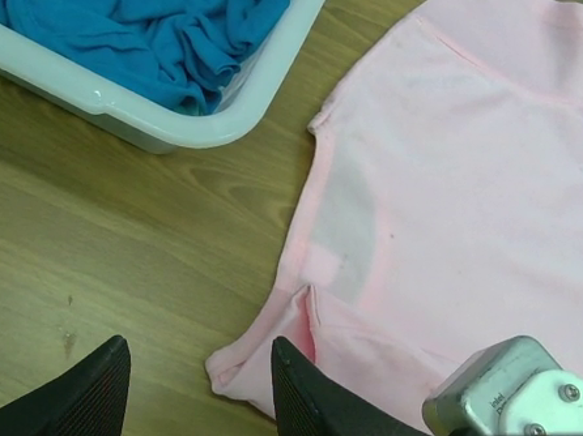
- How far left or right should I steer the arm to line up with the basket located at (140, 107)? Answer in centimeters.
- Left: 2.7 centimetres.
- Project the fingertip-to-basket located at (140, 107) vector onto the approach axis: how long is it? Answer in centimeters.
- 11.5 centimetres.
